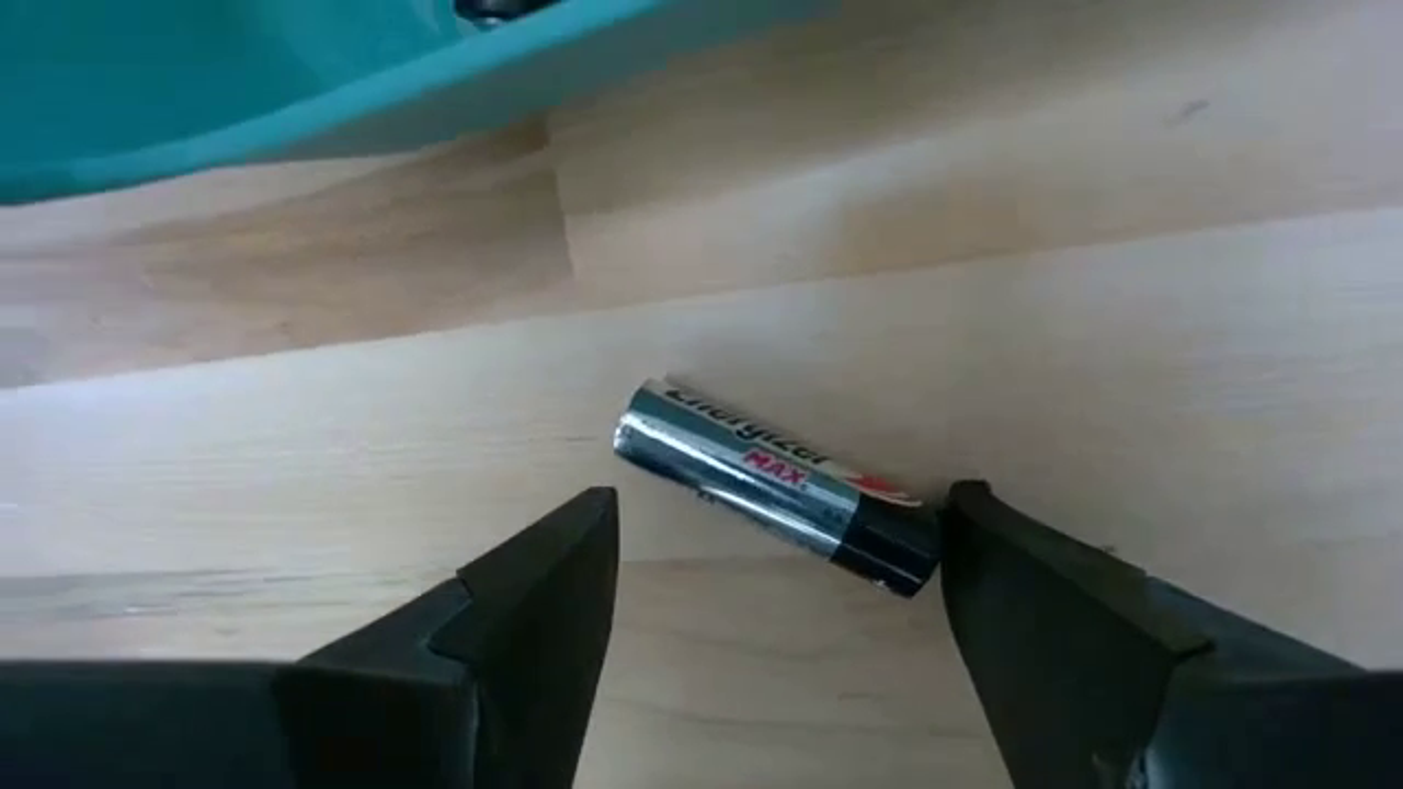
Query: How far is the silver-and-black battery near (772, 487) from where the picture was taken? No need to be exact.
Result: I'd say 9 cm.
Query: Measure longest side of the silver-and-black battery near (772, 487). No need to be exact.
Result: Around 5 cm long.
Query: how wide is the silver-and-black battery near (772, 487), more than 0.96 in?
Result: No.
